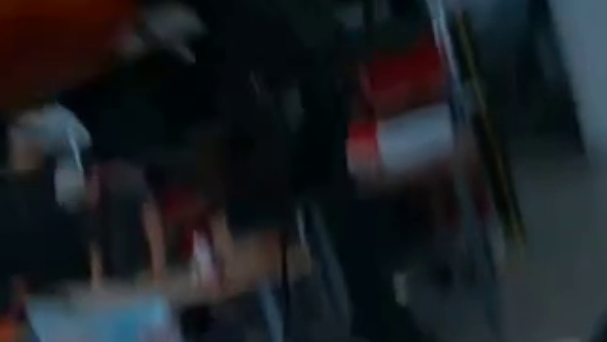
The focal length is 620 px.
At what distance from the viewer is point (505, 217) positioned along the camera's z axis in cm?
379.8

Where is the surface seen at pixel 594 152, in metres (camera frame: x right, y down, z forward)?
(1.861, -0.099, 4.237)

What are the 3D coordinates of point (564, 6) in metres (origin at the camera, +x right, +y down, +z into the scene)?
(1.628, -1.018, 4.235)

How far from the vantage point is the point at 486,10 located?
13.746 ft

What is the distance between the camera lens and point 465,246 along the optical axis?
10.880ft

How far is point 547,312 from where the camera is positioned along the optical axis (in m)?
3.144

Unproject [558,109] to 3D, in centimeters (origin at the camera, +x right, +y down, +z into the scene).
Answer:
(162.2, -37.9, 423.1)

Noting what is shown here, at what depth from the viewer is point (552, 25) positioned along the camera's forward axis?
13.819 ft

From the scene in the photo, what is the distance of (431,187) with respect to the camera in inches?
131.97

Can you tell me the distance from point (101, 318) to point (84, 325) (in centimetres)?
1.8

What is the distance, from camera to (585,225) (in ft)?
13.432

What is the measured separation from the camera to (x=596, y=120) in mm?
4245

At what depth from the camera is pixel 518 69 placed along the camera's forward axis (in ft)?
13.772
